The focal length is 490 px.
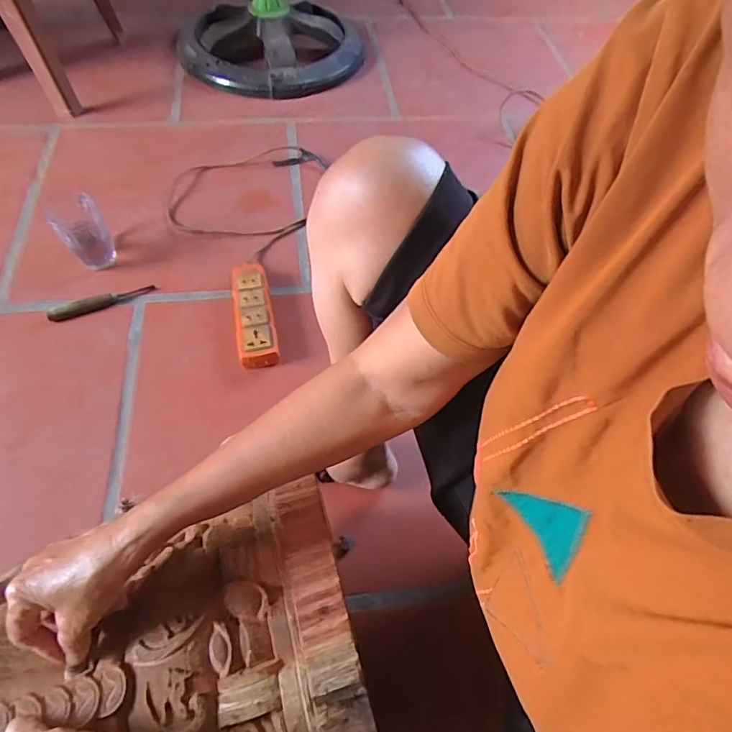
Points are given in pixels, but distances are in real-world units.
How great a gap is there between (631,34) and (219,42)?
1.360 m

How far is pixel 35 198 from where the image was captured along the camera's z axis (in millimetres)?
962

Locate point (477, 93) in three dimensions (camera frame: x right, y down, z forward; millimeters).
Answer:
(281, -689, 1234)

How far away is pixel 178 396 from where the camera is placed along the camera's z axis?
2.469 ft

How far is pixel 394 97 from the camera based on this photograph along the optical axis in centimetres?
119.7

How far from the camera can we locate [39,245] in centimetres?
88.7

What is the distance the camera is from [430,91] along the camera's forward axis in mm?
1221

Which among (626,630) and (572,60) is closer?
(626,630)

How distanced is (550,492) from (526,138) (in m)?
0.204

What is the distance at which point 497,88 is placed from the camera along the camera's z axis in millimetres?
1241

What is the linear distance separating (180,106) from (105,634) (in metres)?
1.099

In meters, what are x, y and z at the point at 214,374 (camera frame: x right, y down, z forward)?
(-0.241, 0.013, 0.775)

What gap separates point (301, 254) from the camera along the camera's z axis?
923 mm

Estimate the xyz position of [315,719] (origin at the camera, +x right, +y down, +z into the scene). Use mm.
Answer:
(-39, 270, 372)

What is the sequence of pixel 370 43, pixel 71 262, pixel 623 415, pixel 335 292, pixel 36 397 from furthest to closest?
pixel 370 43 → pixel 71 262 → pixel 36 397 → pixel 335 292 → pixel 623 415

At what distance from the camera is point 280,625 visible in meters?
0.404

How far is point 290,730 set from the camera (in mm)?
370

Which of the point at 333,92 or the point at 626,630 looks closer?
the point at 626,630

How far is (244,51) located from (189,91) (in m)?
0.299

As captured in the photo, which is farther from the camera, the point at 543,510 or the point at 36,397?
the point at 36,397

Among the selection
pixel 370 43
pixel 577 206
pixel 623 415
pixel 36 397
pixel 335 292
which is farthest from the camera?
pixel 370 43

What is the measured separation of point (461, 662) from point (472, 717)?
5.1cm

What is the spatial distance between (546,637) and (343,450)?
18.3 cm
